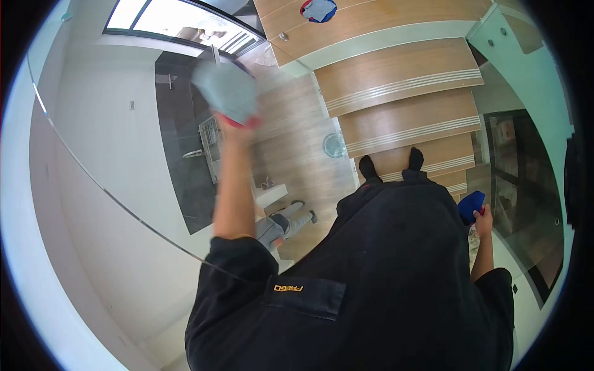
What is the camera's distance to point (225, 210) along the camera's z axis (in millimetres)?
355

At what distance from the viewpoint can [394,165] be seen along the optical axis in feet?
3.575

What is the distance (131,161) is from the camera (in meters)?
1.566

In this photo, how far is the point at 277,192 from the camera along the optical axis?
2.602 m

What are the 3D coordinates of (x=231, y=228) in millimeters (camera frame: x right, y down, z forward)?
(-109, 88, 345)

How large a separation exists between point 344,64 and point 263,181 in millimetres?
2238

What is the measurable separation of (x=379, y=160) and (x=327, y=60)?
70.2cm

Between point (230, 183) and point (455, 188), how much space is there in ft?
5.092

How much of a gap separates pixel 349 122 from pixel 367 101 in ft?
0.673

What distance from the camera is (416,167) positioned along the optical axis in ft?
3.402

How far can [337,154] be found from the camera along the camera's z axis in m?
2.197

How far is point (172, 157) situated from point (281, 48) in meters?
1.807

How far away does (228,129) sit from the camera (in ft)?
1.153

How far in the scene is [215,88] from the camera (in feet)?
1.012

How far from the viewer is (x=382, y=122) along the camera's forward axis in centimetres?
92.3

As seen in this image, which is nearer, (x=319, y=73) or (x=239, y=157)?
(x=239, y=157)

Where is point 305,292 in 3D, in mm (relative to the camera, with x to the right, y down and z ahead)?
(19, 133, 201)

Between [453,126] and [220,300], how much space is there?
1278 millimetres

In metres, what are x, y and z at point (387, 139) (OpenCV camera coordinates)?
(0.537, -0.236, 0.929)
